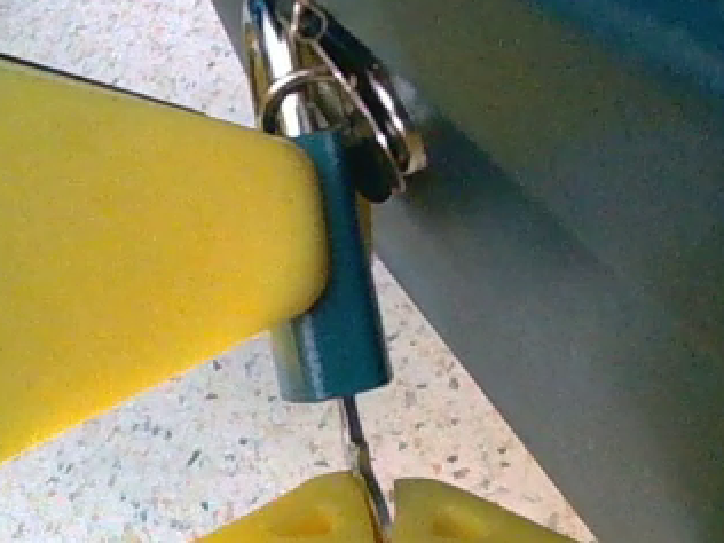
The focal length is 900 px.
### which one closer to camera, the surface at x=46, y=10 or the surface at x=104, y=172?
the surface at x=104, y=172

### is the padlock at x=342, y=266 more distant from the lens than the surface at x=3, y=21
no

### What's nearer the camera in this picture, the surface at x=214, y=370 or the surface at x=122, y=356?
the surface at x=122, y=356

